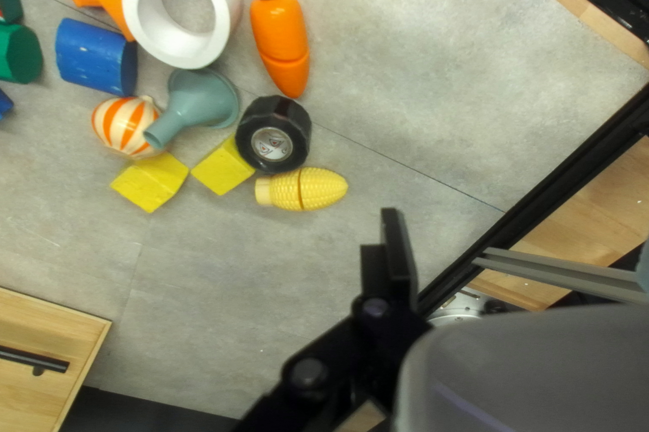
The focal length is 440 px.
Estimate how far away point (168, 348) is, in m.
0.630
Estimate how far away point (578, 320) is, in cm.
8.0
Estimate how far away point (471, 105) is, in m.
0.345
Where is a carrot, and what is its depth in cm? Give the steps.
Pixel: (282, 46)
Edge pixels: (258, 50), (307, 40)
Apparent span = √((307 - 258)² + (50 - 40)²) = 50 px
True span ≈ 3.3 cm
Distance = focal length × true span / apparent span = 440 × 3.3 / 50 = 29.0 cm
